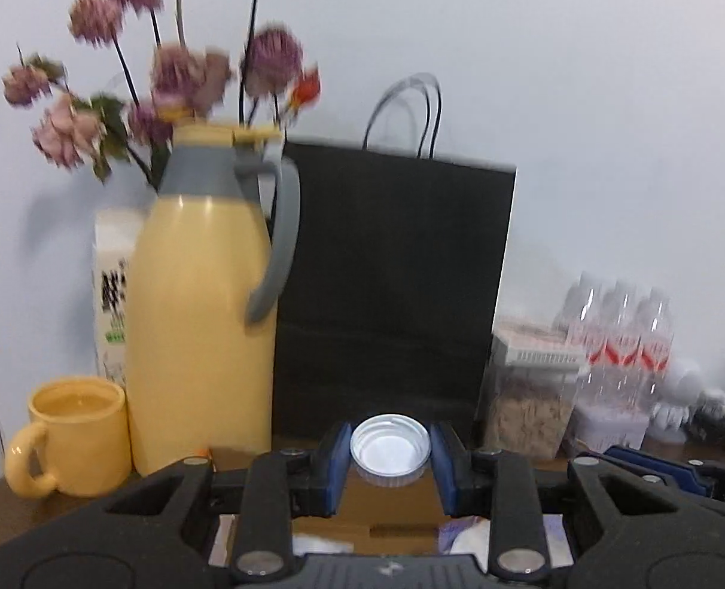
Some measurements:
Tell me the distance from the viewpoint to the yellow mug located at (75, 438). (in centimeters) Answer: 29.7
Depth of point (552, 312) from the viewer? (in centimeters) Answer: 59.2
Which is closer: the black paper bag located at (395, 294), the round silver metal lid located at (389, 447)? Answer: round silver metal lid
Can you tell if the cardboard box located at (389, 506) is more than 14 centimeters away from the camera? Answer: Yes
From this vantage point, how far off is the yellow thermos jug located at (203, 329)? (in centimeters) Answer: 32.9
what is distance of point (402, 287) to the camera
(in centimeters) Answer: 47.5
